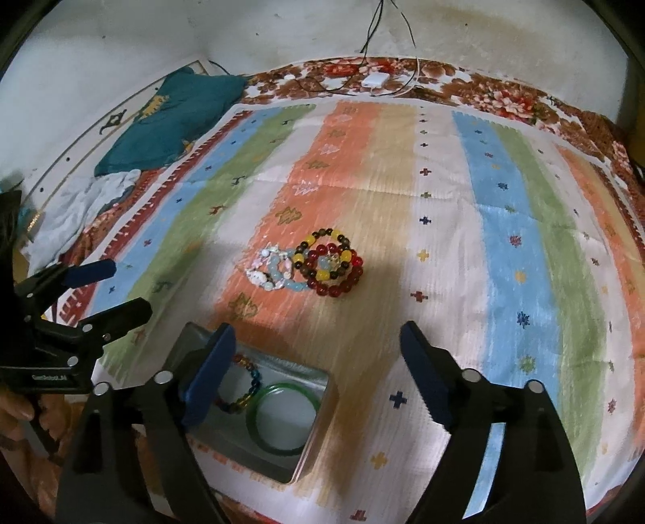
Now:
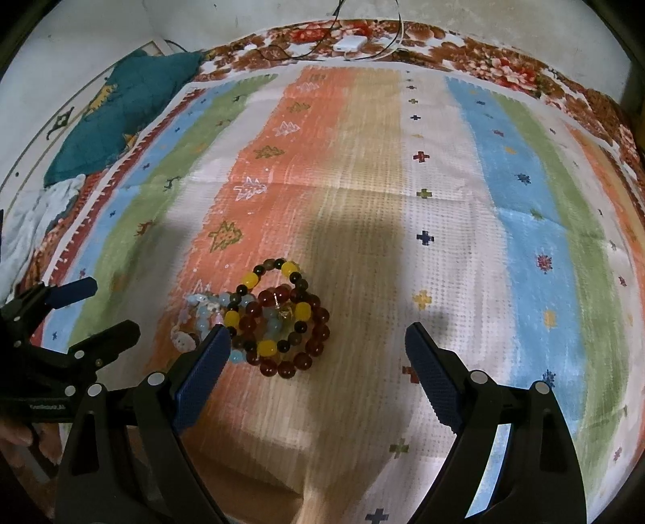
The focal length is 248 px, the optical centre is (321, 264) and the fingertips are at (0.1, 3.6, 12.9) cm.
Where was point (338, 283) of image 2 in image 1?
[368, 244]
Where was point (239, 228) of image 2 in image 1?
[299, 211]
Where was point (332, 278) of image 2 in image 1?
[364, 242]
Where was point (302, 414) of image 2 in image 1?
[343, 321]
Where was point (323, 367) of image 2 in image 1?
[358, 291]
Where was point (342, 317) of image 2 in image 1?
[370, 263]
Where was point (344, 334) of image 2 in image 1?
[372, 272]
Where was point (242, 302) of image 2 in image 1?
[304, 251]
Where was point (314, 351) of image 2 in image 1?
[353, 280]
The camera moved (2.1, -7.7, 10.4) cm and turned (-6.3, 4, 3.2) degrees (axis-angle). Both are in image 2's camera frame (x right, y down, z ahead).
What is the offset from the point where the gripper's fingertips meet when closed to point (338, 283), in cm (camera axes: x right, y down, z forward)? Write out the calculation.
In image 1: (368, 244)
Lens distortion: small
With the camera's turn undone = (368, 244) rotated by (6.3, -4, -3.2) degrees = (349, 214)
Disparity in y = 214 - 283 = -69 px
Pixels from centre = 214 - 264 = -50 px
Depth = (focal length · move down - pixels from centre · move ahead) / disparity = (248 · (-7.7) - (-50) · 10.4) / (-69) = (-1909.6 - (-520)) / (-69) = -1389.6 / (-69) = 20.1 cm
Right of the camera = (x - centre x) · depth / focal length = (338 - 321) · 20.1 / 248 = 1.4 cm
Down from the camera = (y - centre y) · depth / focal length = (283 - 264) · 20.1 / 248 = 1.5 cm
From the fingertips = (right, down, depth) - fingertips = (1.4, 1.5, 20.1) - (0.1, 3.6, 12.9) = (1.3, -2.1, 7.2) cm
Between the fingers? no
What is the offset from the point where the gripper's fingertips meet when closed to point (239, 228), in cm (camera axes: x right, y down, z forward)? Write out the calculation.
In image 1: (299, 211)
Lens distortion: small
With the camera's turn undone = (299, 211) rotated by (6.3, -4, -3.2) degrees = (277, 183)
Disparity in y = 183 - 228 = -45 px
Pixels from centre = 183 - 264 = -81 px
Depth = (focal length · move down - pixels from centre · move ahead) / disparity = (248 · (-7.7) - (-81) · 10.4) / (-45) = (-1909.6 - (-842.4)) / (-45) = -1067.2 / (-45) = 23.7 cm
Right of the camera ≈ -8.2 cm
Down from the camera ≈ -3.5 cm
From the fingertips = (right, down, depth) - fingertips = (-8.2, -3.5, 23.7) - (0.1, 3.6, 12.9) = (-8.3, -7.1, 10.8) cm
Between the fingers? no
